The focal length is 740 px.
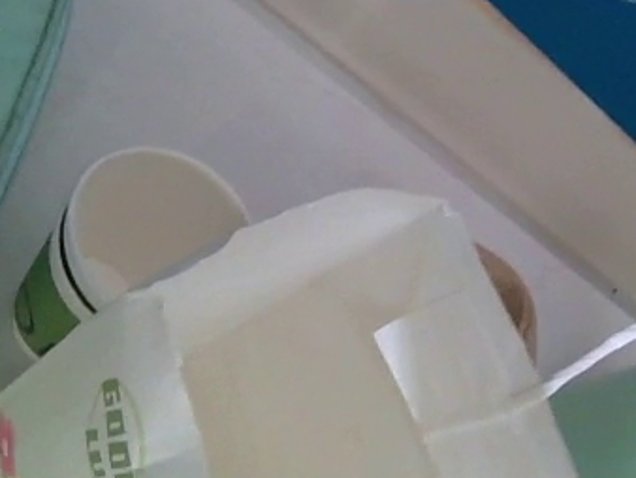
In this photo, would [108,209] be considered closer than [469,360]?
No

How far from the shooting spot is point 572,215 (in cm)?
74.4

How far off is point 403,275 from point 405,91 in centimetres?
45.9

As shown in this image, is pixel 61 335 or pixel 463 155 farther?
pixel 463 155

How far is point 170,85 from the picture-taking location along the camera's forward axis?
53.2 cm

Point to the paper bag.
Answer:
(362, 433)

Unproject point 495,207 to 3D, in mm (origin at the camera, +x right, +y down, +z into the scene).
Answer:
(174, -30, 709)

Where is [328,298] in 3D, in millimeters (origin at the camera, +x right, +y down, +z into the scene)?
(4, 20, 251)

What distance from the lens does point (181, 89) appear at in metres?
0.54

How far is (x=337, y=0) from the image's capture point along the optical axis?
2.045 ft

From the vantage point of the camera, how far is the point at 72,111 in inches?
18.85

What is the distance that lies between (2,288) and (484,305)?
284mm

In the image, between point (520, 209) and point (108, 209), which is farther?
point (520, 209)

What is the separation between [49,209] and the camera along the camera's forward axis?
44.6 centimetres

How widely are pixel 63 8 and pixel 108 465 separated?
0.29 meters

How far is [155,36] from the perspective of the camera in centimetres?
54.0

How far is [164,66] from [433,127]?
0.27m

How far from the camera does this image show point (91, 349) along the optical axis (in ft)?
0.60
